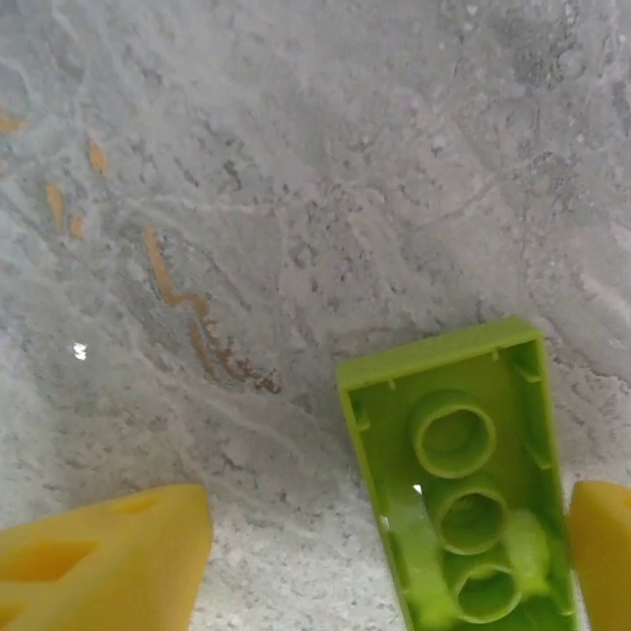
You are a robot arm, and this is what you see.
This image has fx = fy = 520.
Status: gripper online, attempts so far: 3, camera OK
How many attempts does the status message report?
3 attempts
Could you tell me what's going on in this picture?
A lime green toy building brick lies on a grey, marble-patterned surface with its hollow underside showing. Two yellow gripper fingers reach in from the bottom left and the right edge, and the right one is right beside the brick. There are a few orange-brown marks in the surface pattern on the left.
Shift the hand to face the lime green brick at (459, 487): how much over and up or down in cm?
Right by 1.2 cm and up by 0.8 cm.
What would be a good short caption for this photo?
Green toy brick between yellow gripper fingers
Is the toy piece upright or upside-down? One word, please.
Upside-down
